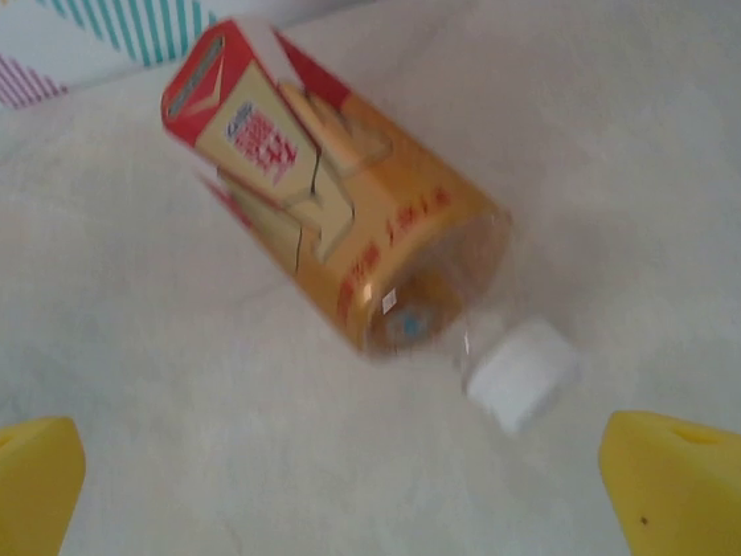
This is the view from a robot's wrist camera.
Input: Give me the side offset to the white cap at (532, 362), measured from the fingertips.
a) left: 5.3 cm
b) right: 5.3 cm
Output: b) right: 5.3 cm
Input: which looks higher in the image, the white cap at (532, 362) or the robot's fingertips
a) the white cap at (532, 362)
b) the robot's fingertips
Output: a) the white cap at (532, 362)
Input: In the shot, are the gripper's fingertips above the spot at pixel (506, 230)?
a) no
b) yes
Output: a) no
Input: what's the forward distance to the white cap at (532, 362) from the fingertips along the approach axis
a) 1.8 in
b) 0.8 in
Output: a) 1.8 in
